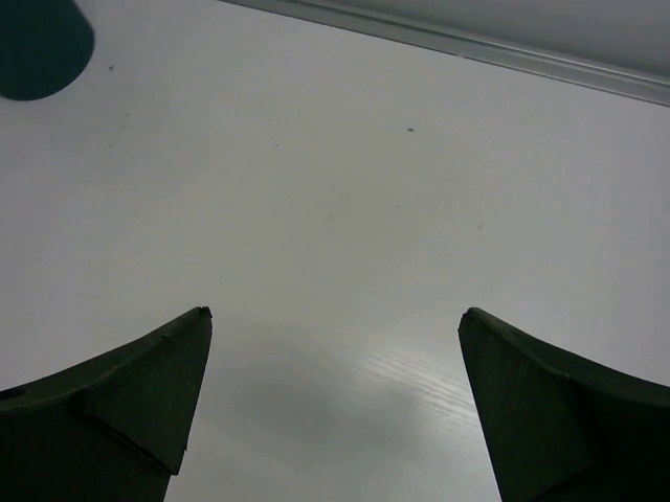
Report the depth value at the bin at pixel (38, 48). Report lengths in cm. Round it.
about 50cm

Can you see whether pixel (86, 338) or pixel (307, 100) is farther from the camera?
pixel (307, 100)

In this picture, how far from the camera is pixel (520, 111), in cm? Round it.
about 48cm

what's the real distance the bin at pixel (38, 48) to pixel (490, 336)
Report lengths in cm. Round it.
about 63cm

Distance of pixel (103, 447) from the lens, in cm? Round it.
about 8cm

What's the depth to pixel (472, 49), in cm? Round it.
about 53cm

Where along the depth axis is pixel (490, 336), counting from the camera, in cm? Round it.
about 12cm

Quick one: depth of pixel (164, 476), in cm? Round it.
about 11cm

